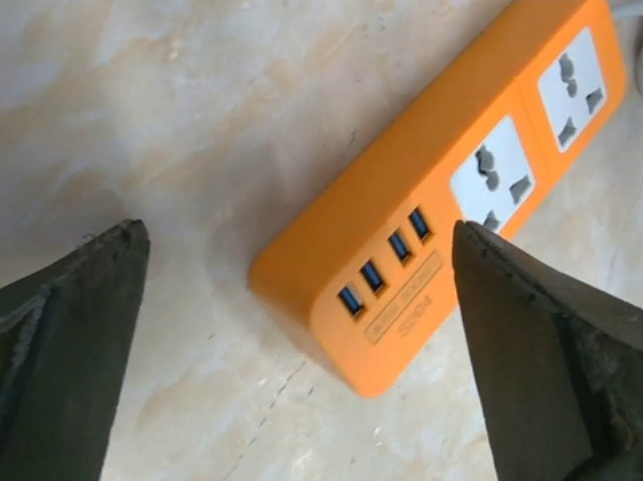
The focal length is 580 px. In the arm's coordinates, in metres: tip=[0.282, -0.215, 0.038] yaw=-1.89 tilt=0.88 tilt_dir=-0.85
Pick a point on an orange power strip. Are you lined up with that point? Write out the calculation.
Orange power strip: pixel (467, 160)
Spot straight below the gripper: (248, 214)
Error right in the picture: about 0.060 m
Error up in the picture: about 0.016 m
Picture right, in the arm's axes = (cos(yaw), sin(yaw)) = (cos(-1.89), sin(-1.89)) = (-0.314, -0.949)
Picture up, in the arm's axes = (-sin(yaw), cos(yaw)) = (0.949, -0.314)
Move = error right * picture right + error up * picture up = 0.060 * (-0.314, -0.949) + 0.016 * (0.949, -0.314) = (-0.004, -0.062) m
Goal = tip + move = (0.282, -0.215) + (-0.004, -0.062) = (0.278, -0.277) m
Distance to move = sqrt((-0.004)^2 + (-0.062)^2) = 0.062 m
Lined up (within 0.02 m)? 0.062 >= 0.02, so no
